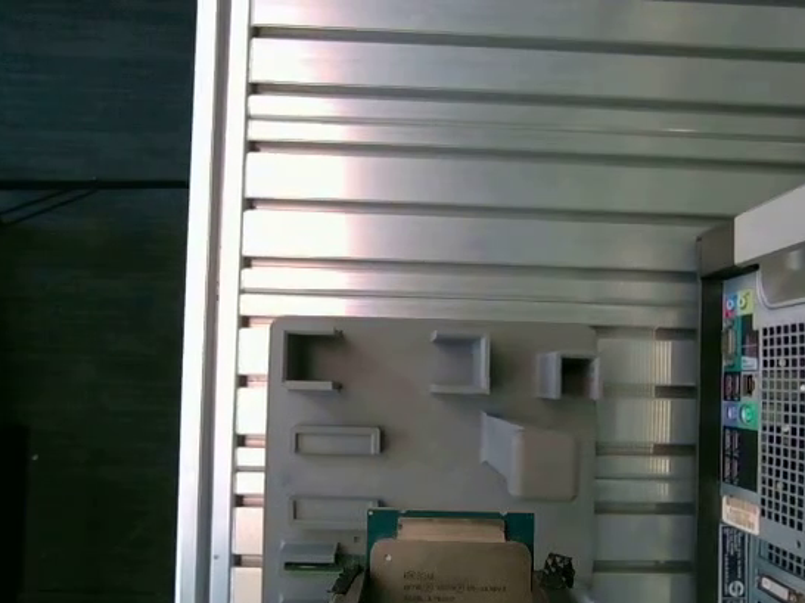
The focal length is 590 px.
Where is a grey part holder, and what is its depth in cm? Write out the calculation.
Position in the image: (426, 465)
Opposite edges: (267, 471), (593, 471)
Span in the image = 593 - 267 = 326 px
True span ≈ 21.6 cm
Distance = focal length · true span / span in the image = 590 · 21.6 / 326 = 39.1 cm
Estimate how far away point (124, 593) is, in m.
1.190
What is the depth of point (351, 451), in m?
0.376
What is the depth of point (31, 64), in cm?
123.8
